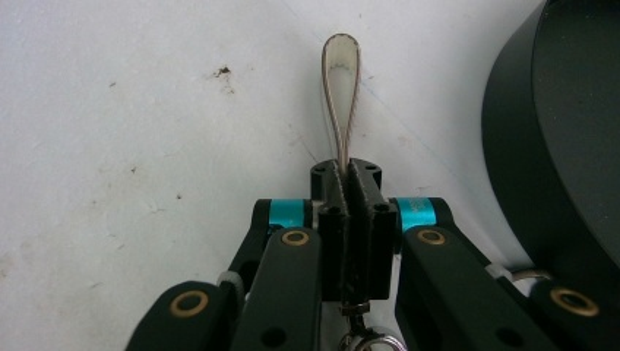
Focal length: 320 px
From the viewpoint of this photo, the spot at (133, 170) is 4 in away.
distance from the spot at (287, 234) to the spot at (133, 170) is roughly 3 in
The nearer to the camera, of the spot at (331, 48) and the spot at (287, 234), is the spot at (287, 234).
The spot at (386, 160) lies at roughly 4 in from the camera.
